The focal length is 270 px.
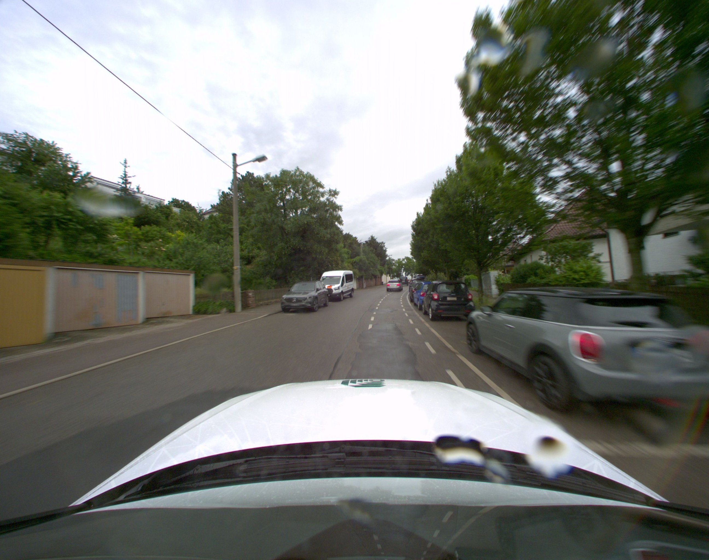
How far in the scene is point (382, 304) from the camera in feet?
56.4

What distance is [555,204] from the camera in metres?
7.24

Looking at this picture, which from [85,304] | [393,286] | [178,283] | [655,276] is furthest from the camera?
[393,286]

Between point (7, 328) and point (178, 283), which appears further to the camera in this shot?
point (178, 283)

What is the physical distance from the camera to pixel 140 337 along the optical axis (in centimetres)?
791

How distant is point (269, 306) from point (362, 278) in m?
33.2

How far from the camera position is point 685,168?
3.68 m

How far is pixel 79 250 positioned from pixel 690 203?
27479mm

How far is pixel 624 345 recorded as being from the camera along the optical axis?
2.83 meters

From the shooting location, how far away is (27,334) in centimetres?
736

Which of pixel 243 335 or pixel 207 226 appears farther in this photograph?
pixel 207 226

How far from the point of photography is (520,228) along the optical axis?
10668 mm

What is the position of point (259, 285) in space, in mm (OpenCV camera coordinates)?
(-9362, 656, 24844)

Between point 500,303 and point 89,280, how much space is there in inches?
522

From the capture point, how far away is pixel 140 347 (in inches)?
266

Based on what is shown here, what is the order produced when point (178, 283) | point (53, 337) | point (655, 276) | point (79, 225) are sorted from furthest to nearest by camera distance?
point (79, 225)
point (178, 283)
point (655, 276)
point (53, 337)

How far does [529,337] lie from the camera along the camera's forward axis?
358 cm

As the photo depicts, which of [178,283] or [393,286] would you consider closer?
[178,283]

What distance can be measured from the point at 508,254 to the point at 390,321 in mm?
7713

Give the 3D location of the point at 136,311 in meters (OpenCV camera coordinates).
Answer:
(-9.10, 1.34, 10.85)

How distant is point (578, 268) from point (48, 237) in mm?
28976

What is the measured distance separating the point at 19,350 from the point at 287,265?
2006 cm

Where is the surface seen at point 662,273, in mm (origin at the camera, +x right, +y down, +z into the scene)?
(12293, -220, 10767)
